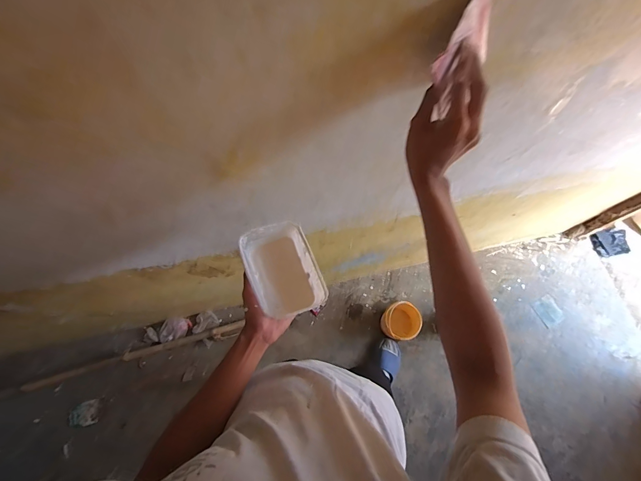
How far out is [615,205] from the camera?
140.3 centimetres

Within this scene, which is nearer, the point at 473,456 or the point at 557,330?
the point at 473,456

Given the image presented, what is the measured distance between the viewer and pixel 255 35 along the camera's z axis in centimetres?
35.2

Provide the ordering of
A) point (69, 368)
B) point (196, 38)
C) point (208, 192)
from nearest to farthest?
1. point (196, 38)
2. point (208, 192)
3. point (69, 368)

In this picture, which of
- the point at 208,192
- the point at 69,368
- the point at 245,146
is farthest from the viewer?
the point at 69,368

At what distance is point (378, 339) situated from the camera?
1564 millimetres

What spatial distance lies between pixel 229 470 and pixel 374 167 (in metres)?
0.561

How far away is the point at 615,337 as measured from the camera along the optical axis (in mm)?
1570

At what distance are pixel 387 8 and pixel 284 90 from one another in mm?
150

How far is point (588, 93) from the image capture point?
0.584 meters

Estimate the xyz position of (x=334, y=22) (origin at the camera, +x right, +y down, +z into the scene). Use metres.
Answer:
(0.015, -0.237, 0.356)

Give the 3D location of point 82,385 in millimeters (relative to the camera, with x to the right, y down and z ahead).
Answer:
(-1039, 630, 1432)

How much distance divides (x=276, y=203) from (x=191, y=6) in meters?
0.432

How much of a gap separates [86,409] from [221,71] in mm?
1639

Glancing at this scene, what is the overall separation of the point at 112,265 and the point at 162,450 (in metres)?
0.496

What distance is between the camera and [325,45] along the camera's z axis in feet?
1.246

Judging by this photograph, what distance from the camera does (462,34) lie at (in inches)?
14.59

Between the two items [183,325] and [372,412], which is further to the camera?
[183,325]

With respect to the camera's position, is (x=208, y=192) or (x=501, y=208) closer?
(x=208, y=192)

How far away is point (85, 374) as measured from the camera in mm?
1442

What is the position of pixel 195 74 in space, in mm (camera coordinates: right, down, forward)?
(-145, -192, 379)

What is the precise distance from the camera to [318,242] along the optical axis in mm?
1003

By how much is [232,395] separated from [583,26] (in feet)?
2.397
